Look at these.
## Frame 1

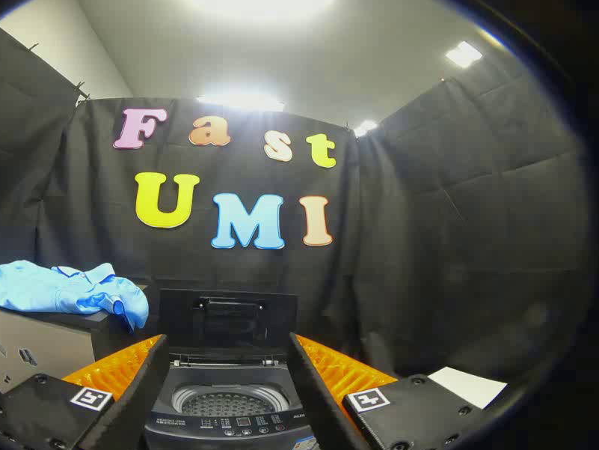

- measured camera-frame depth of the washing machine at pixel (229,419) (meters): 0.30
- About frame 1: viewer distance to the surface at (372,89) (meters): 2.37
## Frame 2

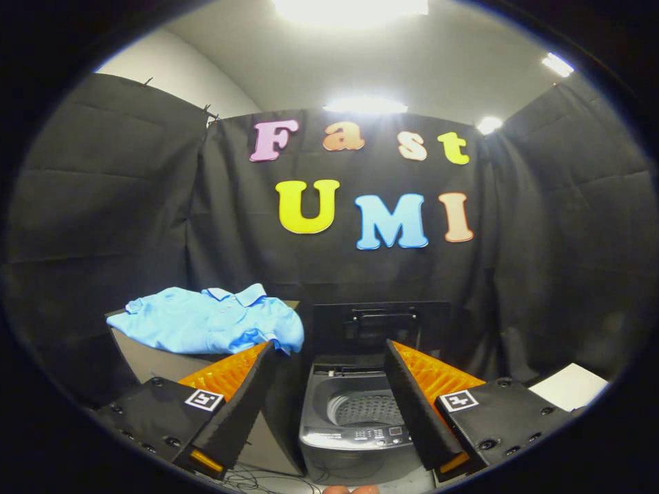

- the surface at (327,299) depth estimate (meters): 1.08
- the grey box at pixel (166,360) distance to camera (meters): 0.23
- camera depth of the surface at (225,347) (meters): 0.24
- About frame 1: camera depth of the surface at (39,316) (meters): 0.16
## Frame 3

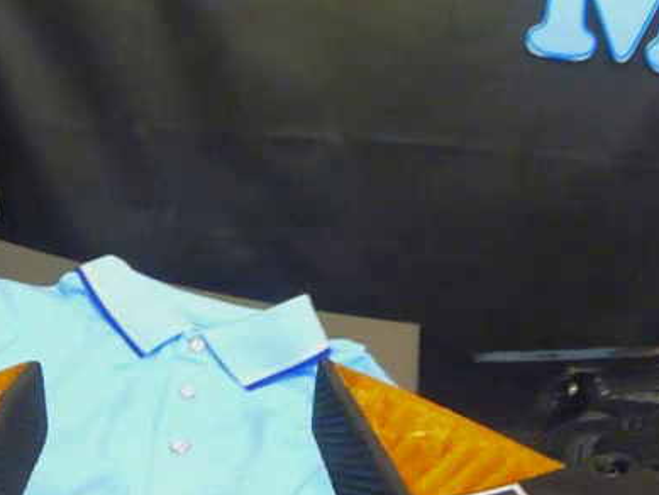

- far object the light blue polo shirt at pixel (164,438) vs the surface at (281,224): surface at (281,224)
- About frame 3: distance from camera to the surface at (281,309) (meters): 0.36
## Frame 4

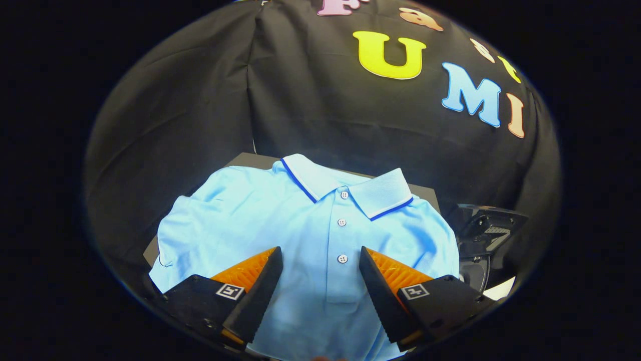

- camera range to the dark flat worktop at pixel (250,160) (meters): 0.32
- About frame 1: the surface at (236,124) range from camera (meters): 1.31
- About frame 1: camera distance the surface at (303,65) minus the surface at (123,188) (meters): 1.10
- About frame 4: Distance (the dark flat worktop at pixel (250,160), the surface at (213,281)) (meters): 0.30
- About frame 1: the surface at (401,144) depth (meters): 1.20
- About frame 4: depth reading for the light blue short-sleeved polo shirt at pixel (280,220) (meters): 0.19
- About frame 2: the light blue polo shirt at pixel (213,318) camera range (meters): 0.35
